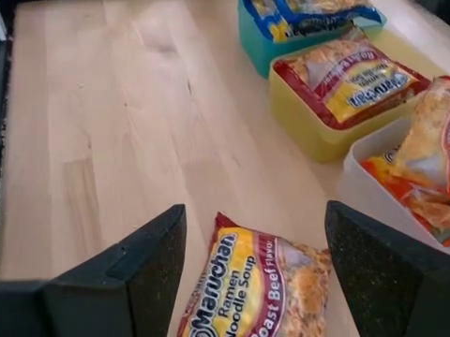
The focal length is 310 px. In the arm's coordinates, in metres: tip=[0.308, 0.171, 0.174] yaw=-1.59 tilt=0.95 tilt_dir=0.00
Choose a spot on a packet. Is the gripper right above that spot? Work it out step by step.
Packet: pixel (259, 296)
Going straight down, the gripper lands at: (243, 303)
Offset right in the image ≈ 0.013 m
Offset up in the image ≈ 0.006 m
Image right, in the arm's axes = (cos(yaw), sin(yaw)) = (cos(-1.59), sin(-1.59)) = (-0.019, -1.000)
Image up, in the arm's axes = (-sin(yaw), cos(yaw)) = (1.000, -0.019)
Move = offset right × image right + offset up × image up = 0.013 × (-0.019, -1.000) + 0.006 × (1.000, -0.019) = (0.006, -0.013) m
Target = tip + move = (0.308, 0.171) + (0.006, -0.013) = (0.314, 0.158) m
Length of the move = √(0.006² + (-0.013)²) = 0.014 m
Lined up (within 0.02 m)? 0.014 < 0.02, so yes
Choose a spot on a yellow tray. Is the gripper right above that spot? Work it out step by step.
Yellow tray: pixel (323, 141)
Going straight down, the gripper lands at: (243, 303)
Offset right in the image ≈ 0.087 m
Offset up in the image ≈ 0.156 m
Image right, in the arm's axes = (cos(yaw), sin(yaw)) = (cos(-1.59), sin(-1.59)) = (-0.019, -1.000)
Image up, in the arm's axes = (-sin(yaw), cos(yaw)) = (1.000, -0.019)
Move = offset right × image right + offset up × image up = 0.087 × (-0.019, -1.000) + 0.156 × (1.000, -0.019) = (0.154, -0.090) m
Target = tip + move = (0.308, 0.171) + (0.154, -0.090) = (0.462, 0.081) m
Length of the move = √(0.154² + (-0.090)²) = 0.178 m
Lined up (within 0.02 m)? 0.178 ≥ 0.02, so no
